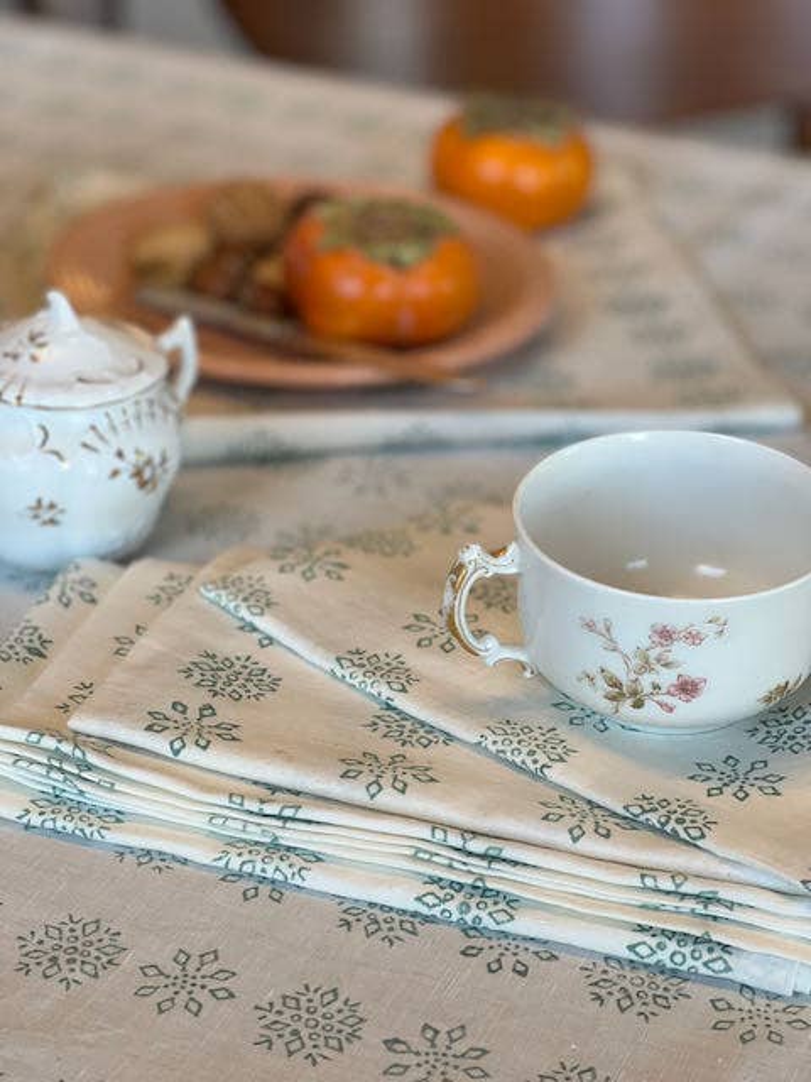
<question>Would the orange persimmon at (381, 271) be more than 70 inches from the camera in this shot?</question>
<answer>No.</answer>
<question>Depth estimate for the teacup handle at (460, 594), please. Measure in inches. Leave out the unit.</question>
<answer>27.0</answer>
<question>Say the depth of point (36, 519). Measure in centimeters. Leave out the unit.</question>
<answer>77.9</answer>
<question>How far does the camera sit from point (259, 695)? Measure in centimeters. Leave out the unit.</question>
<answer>71.1</answer>
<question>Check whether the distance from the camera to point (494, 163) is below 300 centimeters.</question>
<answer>Yes.</answer>
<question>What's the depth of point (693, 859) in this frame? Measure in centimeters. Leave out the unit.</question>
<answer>64.7</answer>
